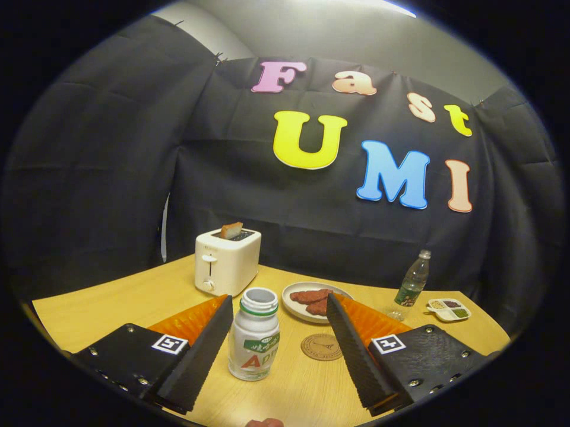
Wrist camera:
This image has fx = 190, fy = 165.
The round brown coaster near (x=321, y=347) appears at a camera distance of 25 centimetres.
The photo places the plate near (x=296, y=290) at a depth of 51 centimetres.
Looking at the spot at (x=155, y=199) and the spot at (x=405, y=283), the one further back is the spot at (x=155, y=199).
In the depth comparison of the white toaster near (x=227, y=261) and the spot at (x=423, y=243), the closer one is the white toaster near (x=227, y=261).
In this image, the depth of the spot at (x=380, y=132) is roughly 72 centimetres.
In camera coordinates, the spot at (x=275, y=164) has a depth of 76 centimetres.
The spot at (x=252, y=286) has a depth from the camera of 50 centimetres.
